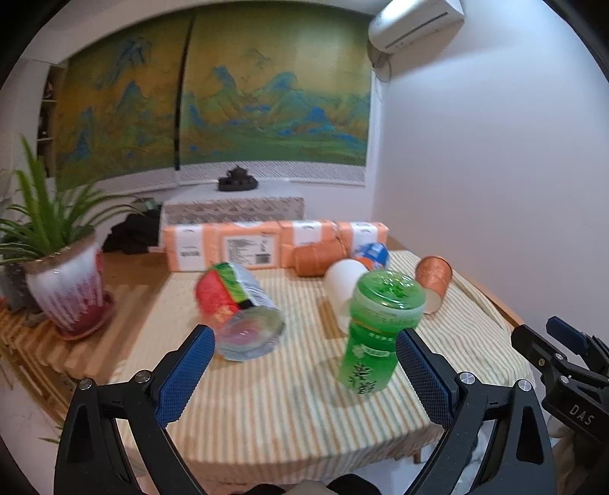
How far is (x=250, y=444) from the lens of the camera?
0.15 metres

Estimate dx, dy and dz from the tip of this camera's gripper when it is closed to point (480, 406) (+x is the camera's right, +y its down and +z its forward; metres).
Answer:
(0.053, 0.010, -0.085)

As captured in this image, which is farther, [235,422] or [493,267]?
[493,267]

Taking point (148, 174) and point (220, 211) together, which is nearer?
point (220, 211)

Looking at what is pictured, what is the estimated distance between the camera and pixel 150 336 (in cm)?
25.5

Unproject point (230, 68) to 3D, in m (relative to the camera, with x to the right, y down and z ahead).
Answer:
(-0.557, -1.416, 1.242)

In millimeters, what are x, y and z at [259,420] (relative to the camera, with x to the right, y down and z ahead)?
(-44, 151, 179)

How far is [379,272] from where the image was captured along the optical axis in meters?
0.20

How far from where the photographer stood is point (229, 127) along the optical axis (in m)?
1.46

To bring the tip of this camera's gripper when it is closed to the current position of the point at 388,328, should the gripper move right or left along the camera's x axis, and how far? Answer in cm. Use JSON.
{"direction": "right", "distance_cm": 6.5}

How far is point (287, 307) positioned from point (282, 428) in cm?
19.3

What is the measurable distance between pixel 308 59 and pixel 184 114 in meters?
1.02

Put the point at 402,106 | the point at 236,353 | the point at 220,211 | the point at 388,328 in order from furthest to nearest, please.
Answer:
the point at 402,106 > the point at 220,211 > the point at 236,353 > the point at 388,328

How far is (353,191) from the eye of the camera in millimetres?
1844

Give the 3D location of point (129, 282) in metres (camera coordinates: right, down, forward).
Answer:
(-0.852, 0.111, 0.893)

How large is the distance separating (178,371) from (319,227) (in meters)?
0.40

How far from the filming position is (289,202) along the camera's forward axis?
108.2 cm

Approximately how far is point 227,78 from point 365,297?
1.86m

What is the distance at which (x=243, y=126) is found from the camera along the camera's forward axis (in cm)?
147.7

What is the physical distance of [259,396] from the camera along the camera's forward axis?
8.08 inches

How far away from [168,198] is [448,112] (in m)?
1.98

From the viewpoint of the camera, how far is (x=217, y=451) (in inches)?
5.56

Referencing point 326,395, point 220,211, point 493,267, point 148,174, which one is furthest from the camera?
point 148,174

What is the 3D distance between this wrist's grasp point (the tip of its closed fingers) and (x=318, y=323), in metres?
0.20

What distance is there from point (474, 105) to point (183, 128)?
1855 millimetres

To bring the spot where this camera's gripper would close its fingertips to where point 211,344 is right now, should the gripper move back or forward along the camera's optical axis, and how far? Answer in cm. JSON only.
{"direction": "back", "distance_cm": 2.8}

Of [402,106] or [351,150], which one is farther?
[351,150]
